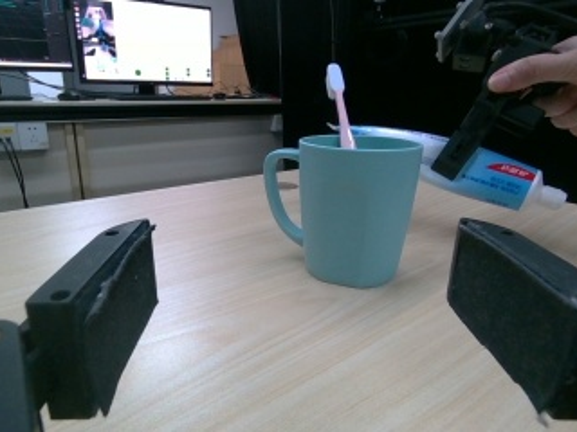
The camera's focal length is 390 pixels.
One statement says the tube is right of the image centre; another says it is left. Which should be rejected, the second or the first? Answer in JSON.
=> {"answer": "the second"}
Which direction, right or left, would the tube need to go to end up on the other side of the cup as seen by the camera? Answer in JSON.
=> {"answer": "left"}
